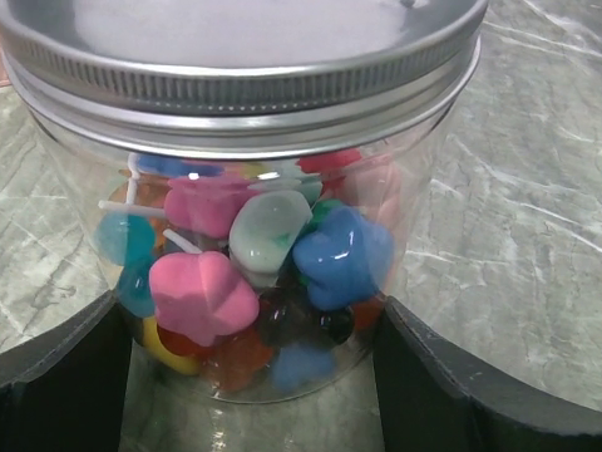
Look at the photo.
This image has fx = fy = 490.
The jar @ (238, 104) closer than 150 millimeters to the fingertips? yes
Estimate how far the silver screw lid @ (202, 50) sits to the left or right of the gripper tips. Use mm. left: 3
